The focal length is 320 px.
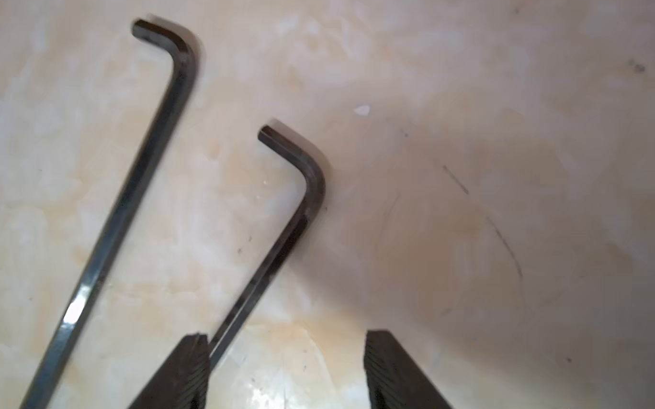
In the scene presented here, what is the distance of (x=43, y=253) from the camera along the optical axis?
0.555ft

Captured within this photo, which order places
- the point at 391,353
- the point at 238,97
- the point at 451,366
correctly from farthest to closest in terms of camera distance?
the point at 238,97
the point at 451,366
the point at 391,353

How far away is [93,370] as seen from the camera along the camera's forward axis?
15.9 cm

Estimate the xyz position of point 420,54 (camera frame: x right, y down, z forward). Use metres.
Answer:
(0.041, -0.064, 0.150)

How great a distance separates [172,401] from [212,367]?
0.082m

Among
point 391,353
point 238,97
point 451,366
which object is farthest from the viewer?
point 238,97

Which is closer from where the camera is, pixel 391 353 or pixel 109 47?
pixel 391 353

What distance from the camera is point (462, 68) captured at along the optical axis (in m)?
0.147

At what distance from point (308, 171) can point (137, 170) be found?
0.095 metres

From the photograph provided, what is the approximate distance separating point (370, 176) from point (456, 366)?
0.252ft

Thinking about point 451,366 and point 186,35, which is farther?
point 186,35

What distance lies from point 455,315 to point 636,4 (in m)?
0.136

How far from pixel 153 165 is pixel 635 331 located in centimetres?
21.1

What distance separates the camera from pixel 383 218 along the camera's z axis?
147 millimetres

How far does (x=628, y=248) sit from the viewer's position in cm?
13.6

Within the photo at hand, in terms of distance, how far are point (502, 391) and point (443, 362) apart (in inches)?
0.82

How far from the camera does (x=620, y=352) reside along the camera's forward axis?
5.27 inches

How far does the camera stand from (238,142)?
157 mm

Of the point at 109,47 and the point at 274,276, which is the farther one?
the point at 109,47

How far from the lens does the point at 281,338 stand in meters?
0.148

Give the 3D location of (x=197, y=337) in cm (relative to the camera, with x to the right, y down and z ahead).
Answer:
(-3.9, 3.7, 9.4)

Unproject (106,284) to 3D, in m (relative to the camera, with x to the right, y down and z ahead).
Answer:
(-0.119, 0.040, 0.161)

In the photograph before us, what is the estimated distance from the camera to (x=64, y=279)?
16.6cm
